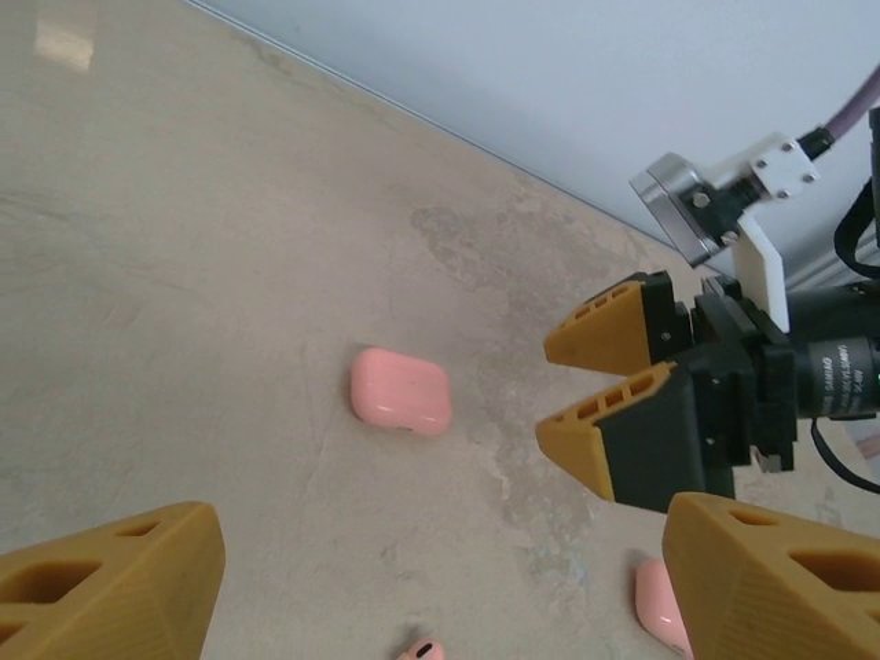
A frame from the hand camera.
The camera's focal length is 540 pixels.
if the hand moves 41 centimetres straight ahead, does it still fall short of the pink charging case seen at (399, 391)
no

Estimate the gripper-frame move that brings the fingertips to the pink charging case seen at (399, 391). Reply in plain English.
It's 2.1 centimetres left, 8.5 centimetres down and 17.3 centimetres forward.

